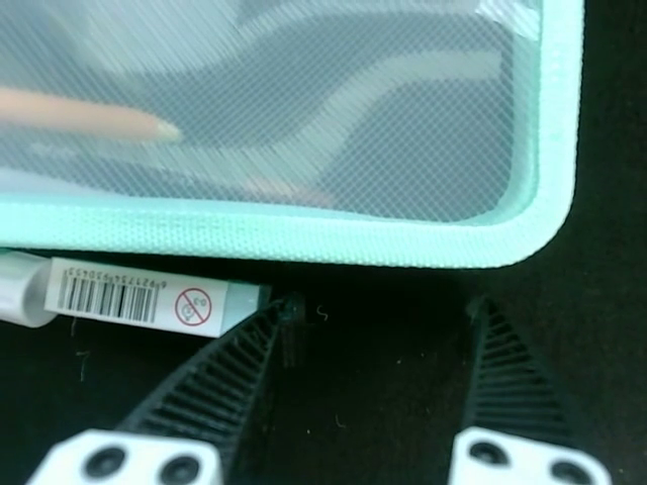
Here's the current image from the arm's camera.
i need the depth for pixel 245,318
11.7 cm
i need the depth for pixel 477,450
7.6 cm
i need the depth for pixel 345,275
13.9 cm
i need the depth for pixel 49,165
14.7 cm
